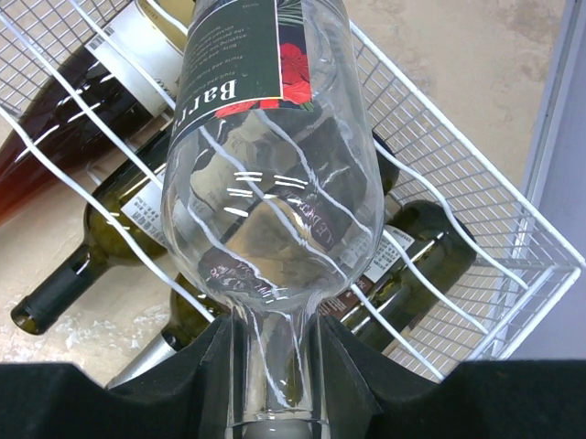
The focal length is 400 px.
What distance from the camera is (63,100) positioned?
28.9 centimetres

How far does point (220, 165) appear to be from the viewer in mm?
128

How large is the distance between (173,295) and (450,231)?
0.221 m

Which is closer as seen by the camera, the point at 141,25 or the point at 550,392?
the point at 550,392

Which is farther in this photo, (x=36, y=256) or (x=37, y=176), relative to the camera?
(x=36, y=256)

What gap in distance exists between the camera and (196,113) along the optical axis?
0.143m

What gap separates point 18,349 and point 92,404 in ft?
1.254

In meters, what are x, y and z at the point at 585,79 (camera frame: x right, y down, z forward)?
(0.324, -0.156, 0.444)

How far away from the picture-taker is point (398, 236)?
0.309 meters

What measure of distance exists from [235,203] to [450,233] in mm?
233

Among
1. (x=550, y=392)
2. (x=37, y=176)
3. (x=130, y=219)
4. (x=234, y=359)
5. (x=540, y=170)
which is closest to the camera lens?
(x=550, y=392)

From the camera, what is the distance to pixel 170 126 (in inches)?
11.76

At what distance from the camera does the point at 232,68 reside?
0.146 meters

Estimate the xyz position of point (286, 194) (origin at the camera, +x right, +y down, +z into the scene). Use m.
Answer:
(-0.002, -0.008, 0.123)

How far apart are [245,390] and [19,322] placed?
25.5 cm

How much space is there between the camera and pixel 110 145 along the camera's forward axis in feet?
1.029

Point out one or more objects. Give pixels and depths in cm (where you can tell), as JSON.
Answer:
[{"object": "white wire wine rack", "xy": [485, 210]}, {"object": "dark label", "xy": [242, 57], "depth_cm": 14.8}]

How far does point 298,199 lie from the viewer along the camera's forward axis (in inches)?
4.86
